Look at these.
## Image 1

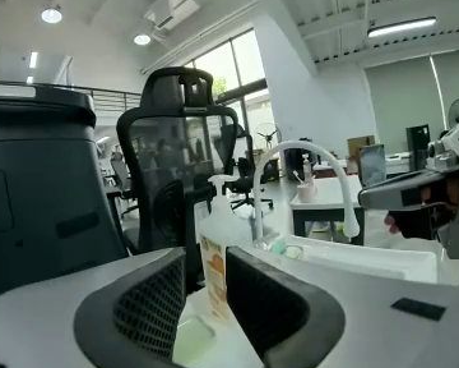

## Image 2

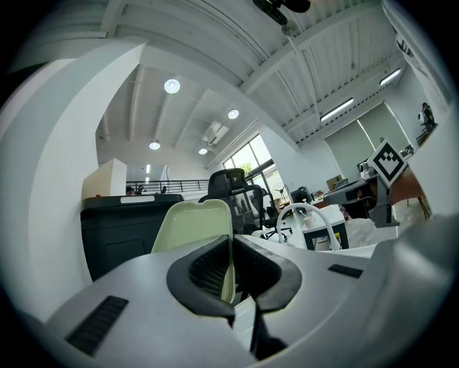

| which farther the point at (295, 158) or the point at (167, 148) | the point at (167, 148) |
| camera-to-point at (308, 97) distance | 1819 millimetres |
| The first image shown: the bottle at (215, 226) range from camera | 350 millimetres |
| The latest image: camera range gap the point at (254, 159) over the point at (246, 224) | 5134 millimetres |
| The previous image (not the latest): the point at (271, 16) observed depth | 1776 millimetres |
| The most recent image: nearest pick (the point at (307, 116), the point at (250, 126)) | the point at (307, 116) |
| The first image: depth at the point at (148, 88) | 600 millimetres |
